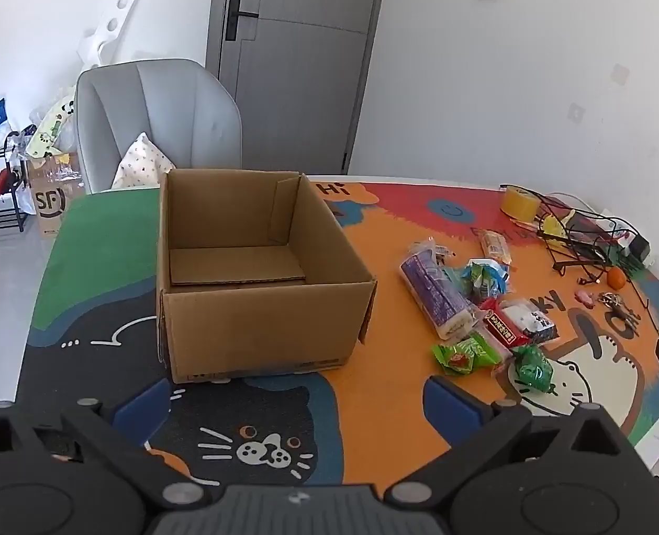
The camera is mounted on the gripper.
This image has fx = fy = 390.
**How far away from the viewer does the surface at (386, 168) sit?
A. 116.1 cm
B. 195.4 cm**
B

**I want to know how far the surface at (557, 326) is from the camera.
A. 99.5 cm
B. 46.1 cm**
B

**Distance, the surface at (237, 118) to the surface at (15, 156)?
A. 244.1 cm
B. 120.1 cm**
B

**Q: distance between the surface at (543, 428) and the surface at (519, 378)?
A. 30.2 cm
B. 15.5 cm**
A

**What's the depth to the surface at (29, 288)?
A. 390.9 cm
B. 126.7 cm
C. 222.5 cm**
B

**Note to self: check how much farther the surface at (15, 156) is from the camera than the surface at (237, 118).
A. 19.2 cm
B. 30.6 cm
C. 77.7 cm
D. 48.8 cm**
B

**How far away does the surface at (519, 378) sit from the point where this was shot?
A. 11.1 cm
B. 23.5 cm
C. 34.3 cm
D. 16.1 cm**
C

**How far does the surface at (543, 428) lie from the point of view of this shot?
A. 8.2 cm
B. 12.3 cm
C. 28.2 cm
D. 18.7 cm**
A

